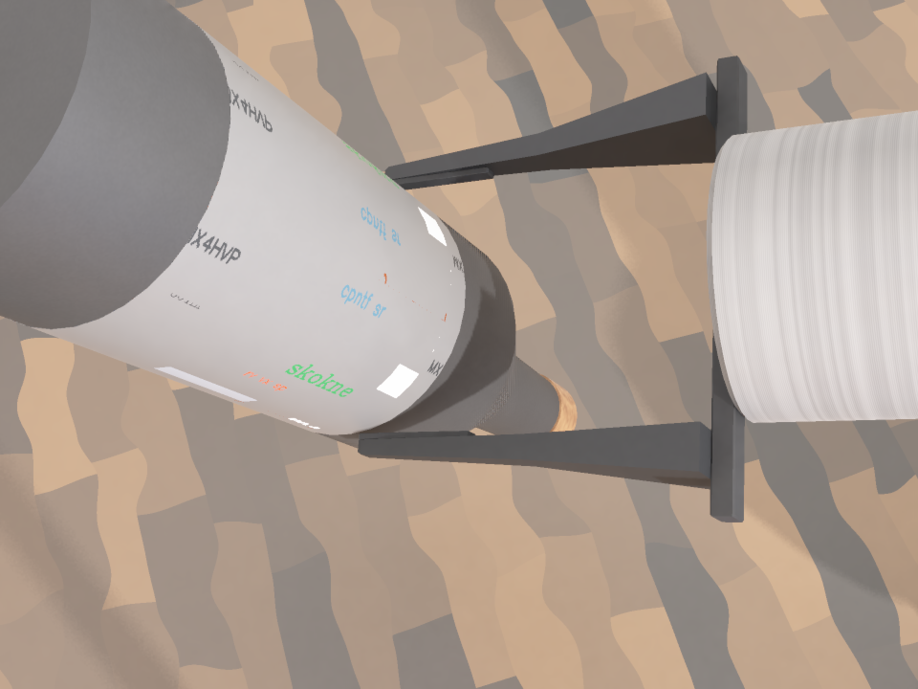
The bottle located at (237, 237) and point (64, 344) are 399 mm apart.
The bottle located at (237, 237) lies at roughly 244 mm from the camera.
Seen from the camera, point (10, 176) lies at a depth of 202 mm.
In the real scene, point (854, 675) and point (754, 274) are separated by 328 mm, point to point.
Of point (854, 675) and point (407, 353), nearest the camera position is point (407, 353).
